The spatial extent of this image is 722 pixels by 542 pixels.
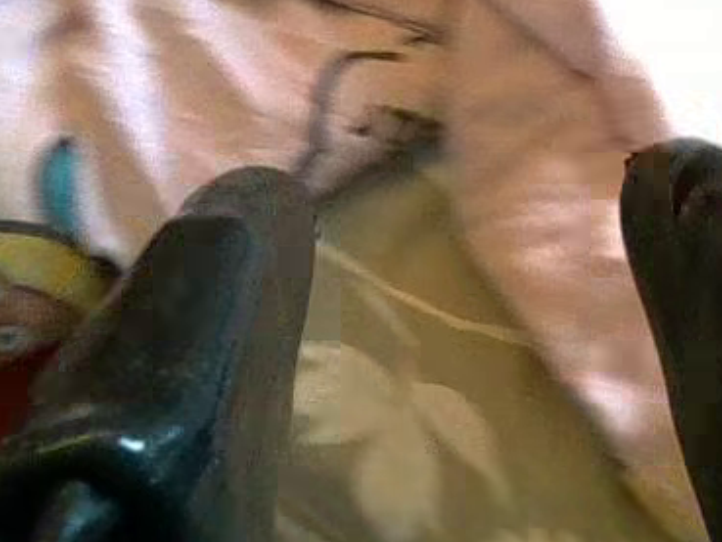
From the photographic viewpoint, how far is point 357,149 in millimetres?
228

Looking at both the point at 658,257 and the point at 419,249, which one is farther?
the point at 419,249

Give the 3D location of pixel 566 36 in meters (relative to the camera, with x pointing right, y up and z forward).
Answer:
(0.051, 0.058, 0.191)

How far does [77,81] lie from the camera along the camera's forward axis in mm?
240

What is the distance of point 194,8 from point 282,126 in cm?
4.8

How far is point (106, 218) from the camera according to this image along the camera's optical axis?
0.768 feet

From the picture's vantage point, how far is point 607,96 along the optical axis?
0.612 ft

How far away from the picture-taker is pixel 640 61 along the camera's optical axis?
184 millimetres

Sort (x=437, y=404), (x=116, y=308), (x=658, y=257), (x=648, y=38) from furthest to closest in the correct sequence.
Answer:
(x=437, y=404) > (x=648, y=38) > (x=658, y=257) > (x=116, y=308)

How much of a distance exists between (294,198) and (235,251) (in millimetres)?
24

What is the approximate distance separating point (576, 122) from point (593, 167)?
13mm

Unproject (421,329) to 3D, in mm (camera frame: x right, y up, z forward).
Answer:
(17, -17, 219)

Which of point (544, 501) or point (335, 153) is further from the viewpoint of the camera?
point (335, 153)

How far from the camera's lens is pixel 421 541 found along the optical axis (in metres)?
0.215

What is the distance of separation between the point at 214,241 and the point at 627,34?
0.149 meters

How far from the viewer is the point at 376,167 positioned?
0.772ft

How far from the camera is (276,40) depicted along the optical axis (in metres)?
0.237

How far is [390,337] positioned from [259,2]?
108 millimetres

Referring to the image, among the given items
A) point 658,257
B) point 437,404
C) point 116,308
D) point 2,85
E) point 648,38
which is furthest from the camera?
point 2,85

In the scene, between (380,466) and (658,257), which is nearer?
(658,257)

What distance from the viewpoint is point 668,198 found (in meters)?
0.083

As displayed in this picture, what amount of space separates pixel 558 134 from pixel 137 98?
0.398 feet

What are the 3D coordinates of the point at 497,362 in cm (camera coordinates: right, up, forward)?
(3.6, -2.5, 20.5)
